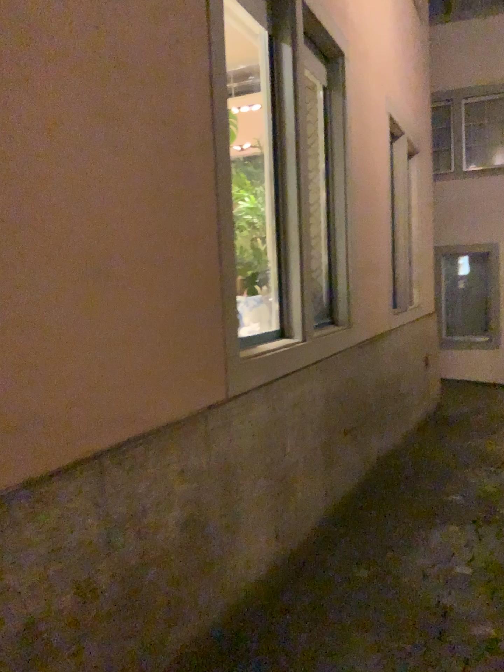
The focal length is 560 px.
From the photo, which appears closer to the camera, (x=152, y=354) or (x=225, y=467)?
(x=152, y=354)

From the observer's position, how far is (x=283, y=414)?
3008 mm

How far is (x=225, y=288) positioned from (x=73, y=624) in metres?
1.41

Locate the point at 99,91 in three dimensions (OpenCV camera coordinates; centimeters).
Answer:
(-46, -72, 170)

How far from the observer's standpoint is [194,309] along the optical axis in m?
2.23

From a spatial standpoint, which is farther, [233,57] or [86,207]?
[233,57]

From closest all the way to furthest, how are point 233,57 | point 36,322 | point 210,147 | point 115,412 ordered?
point 36,322 → point 115,412 → point 210,147 → point 233,57

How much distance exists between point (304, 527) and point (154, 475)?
1607mm

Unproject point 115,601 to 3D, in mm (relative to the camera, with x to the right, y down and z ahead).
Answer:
(-408, 821, 1690)

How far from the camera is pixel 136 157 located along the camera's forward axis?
1.88 meters

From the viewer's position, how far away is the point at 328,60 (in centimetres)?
401

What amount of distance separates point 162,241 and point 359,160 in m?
3.16

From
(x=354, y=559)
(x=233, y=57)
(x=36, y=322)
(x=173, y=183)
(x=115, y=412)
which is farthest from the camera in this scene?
(x=233, y=57)

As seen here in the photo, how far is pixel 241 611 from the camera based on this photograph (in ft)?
8.04

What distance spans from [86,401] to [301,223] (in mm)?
2106

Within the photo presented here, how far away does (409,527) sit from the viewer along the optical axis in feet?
11.8

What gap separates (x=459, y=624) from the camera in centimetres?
243

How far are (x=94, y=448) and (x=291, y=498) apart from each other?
1.65 metres

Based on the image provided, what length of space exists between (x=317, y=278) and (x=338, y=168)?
1019mm

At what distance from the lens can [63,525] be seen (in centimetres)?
150

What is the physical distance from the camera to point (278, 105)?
330 centimetres

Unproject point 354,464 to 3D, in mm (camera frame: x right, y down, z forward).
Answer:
(781, 1026, 4234)
